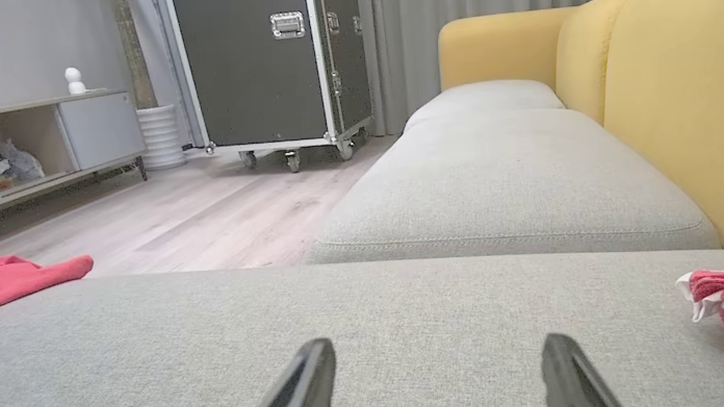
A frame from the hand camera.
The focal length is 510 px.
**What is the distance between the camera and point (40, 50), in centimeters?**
306.8

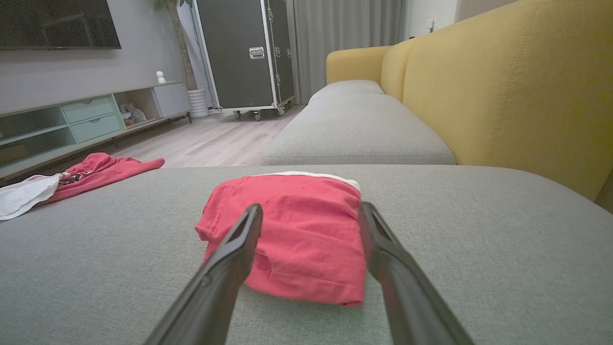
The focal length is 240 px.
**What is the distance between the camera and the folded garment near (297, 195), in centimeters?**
24.5

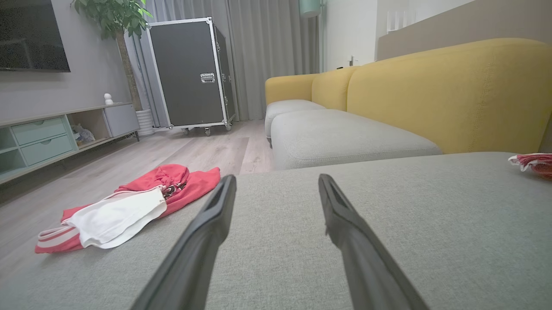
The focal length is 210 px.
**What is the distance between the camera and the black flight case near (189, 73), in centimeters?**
243.4

